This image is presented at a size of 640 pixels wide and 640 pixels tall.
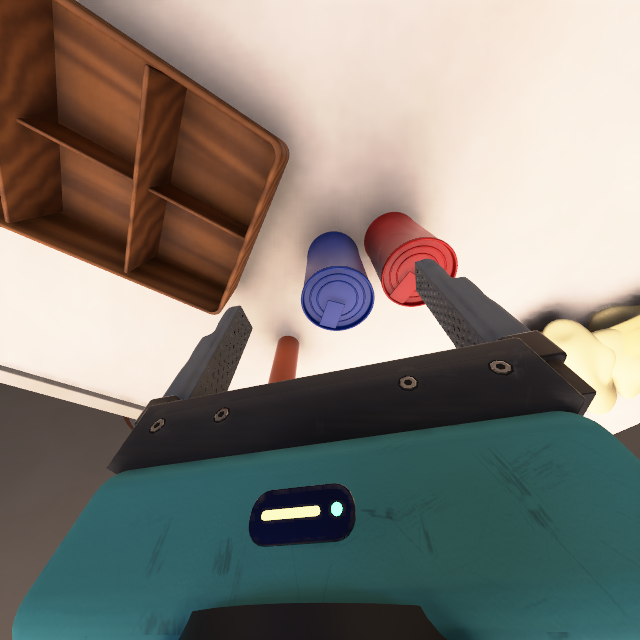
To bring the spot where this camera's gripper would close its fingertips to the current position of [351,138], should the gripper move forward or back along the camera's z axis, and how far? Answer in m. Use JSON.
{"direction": "forward", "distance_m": 0.046}

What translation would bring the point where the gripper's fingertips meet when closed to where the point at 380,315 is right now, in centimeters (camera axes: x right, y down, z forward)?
(7.2, 0.9, 14.7)

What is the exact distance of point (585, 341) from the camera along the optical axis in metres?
0.269

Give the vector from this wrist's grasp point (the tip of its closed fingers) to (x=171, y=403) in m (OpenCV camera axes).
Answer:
(-0.051, 0.041, -0.077)

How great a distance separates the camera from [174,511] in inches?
1.86

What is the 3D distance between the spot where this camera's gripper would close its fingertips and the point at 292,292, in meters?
0.136

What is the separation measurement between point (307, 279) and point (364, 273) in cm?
4.3

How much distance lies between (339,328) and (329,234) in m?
0.100

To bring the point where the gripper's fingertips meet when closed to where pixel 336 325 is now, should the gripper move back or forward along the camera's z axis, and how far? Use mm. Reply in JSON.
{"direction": "forward", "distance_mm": 41}

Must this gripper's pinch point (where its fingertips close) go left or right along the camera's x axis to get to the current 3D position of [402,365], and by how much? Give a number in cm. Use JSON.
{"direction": "right", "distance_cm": 1.8}

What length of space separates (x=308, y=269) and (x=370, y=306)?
0.058 metres

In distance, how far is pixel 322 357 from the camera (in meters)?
0.341

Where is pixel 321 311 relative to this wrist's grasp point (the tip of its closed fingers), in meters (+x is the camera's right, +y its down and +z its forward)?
(-0.003, 0.007, 0.036)

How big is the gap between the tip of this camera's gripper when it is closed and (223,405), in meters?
0.098

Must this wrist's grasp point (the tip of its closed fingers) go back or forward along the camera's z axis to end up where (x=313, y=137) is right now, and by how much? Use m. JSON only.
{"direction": "forward", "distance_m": 0.046}

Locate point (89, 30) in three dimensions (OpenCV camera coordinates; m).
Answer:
(-0.158, -0.199, 0.163)

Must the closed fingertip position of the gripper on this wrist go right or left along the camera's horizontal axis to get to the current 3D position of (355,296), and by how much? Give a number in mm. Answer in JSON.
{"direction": "right", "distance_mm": 23}

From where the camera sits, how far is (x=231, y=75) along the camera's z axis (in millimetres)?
177

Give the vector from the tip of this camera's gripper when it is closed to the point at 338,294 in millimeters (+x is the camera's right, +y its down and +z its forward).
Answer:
(10, -5, 27)

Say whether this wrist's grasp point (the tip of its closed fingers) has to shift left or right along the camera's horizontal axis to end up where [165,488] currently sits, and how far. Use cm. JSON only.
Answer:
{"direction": "left", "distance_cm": 3.8}
